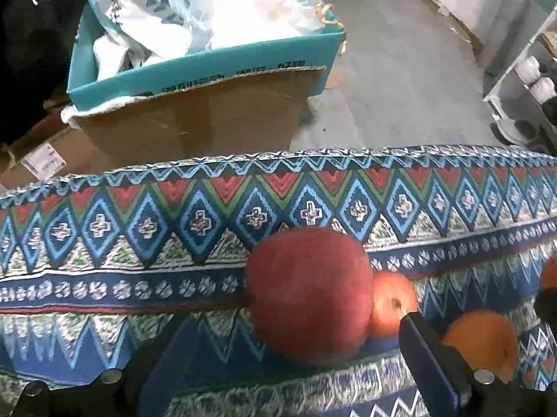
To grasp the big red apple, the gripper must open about 6.2 centimeters.
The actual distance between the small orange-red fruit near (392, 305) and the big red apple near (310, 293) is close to 6.1 centimeters.
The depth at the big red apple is 13.2 centimeters.
